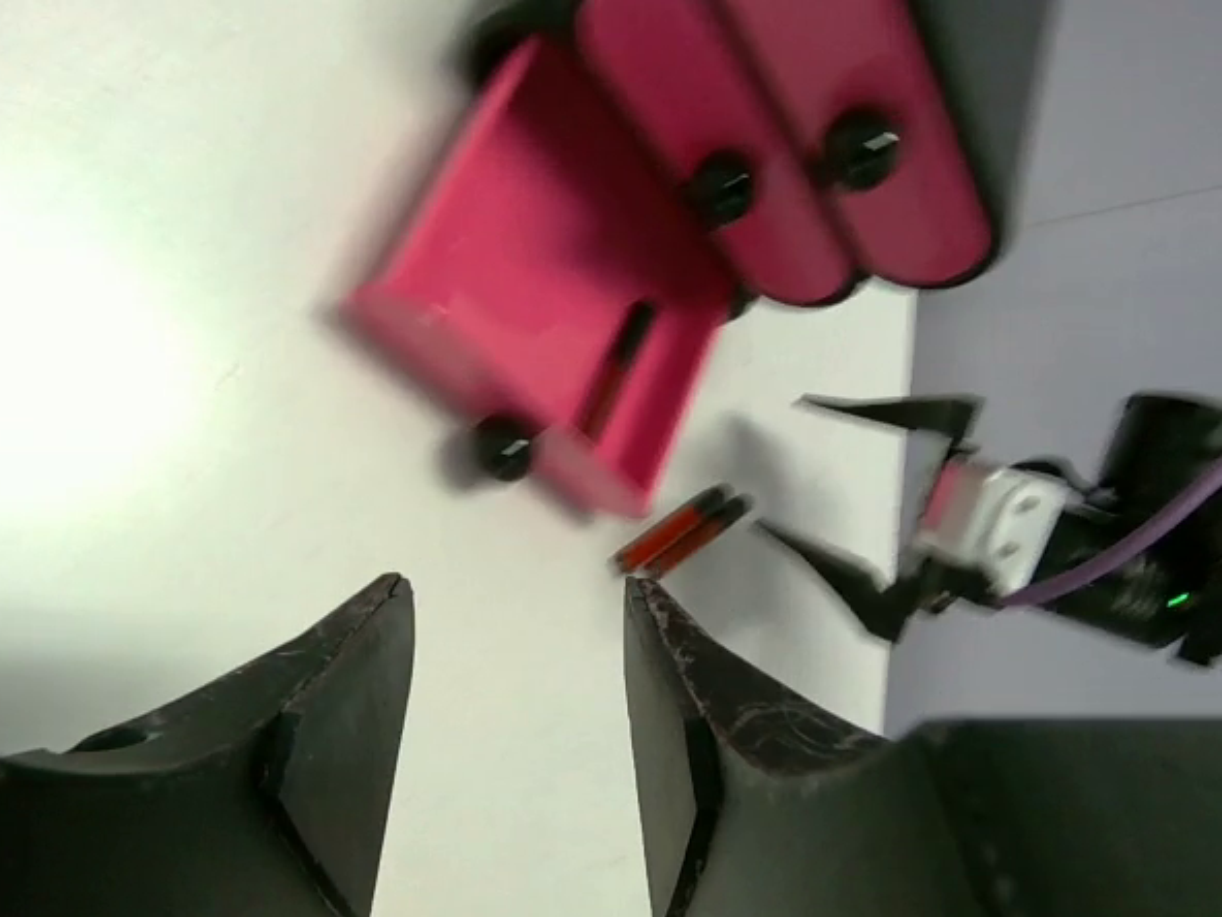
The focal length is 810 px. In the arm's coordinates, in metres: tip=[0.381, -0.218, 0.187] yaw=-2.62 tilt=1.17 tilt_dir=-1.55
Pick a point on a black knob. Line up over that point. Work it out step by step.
Black knob: at (861, 145)
Where the gripper would land: (142, 575)
Gap right in the image ≈ 0.176 m
Gap up in the image ≈ 0.153 m
Image right, in the arm's axes = (cos(yaw), sin(yaw)) = (cos(-2.62), sin(-2.62)) = (-0.867, -0.498)
Image up, in the arm's axes = (-sin(yaw), cos(yaw)) = (0.498, -0.867)
Move = gap right × image right + gap up × image up = 0.176 × (-0.867, -0.498) + 0.153 × (0.498, -0.867) = (-0.076, -0.220) m
Goal = tip + move = (0.381, -0.218) + (-0.076, -0.220) = (0.305, -0.438) m
Distance to move = √((-0.076)² + (-0.220)²) = 0.233 m
Already lined up (within 0.02 m)? 0.233 ≥ 0.02, so no
